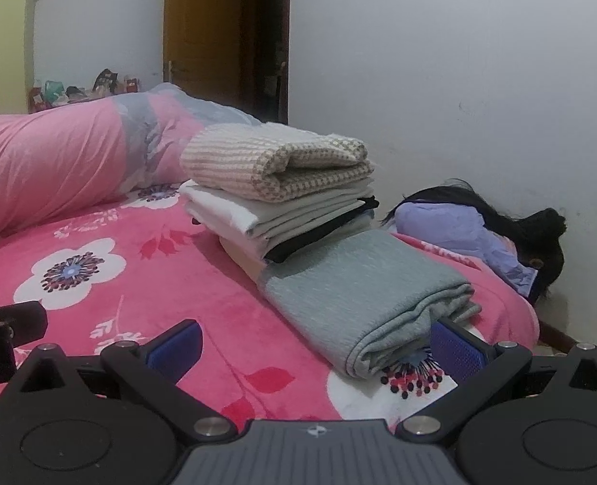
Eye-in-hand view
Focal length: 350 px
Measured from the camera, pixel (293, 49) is 2.0 m away.
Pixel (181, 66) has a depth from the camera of 2.2 m.
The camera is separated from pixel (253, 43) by 2.7 m.
